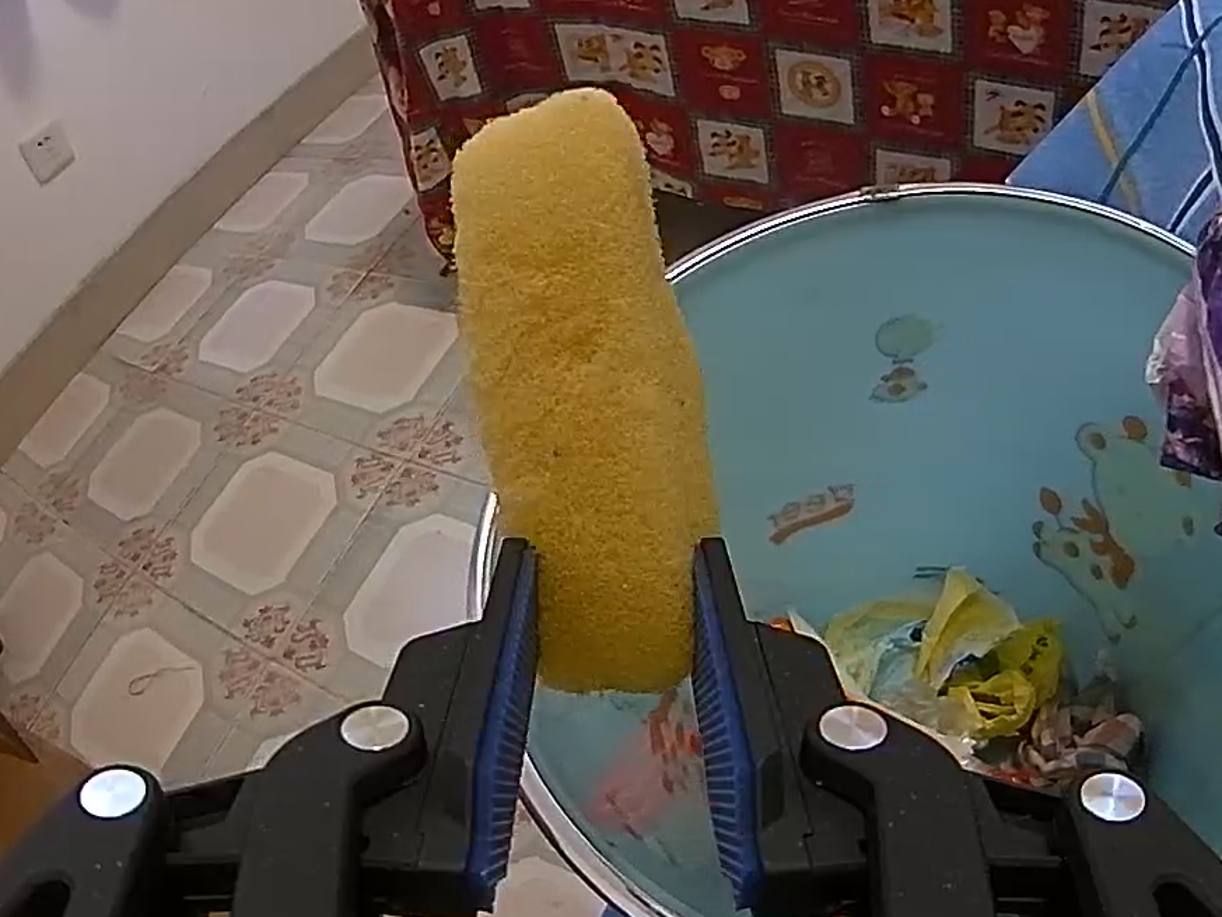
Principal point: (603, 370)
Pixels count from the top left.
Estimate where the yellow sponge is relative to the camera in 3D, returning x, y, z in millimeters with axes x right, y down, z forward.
(-4, 0, 117)
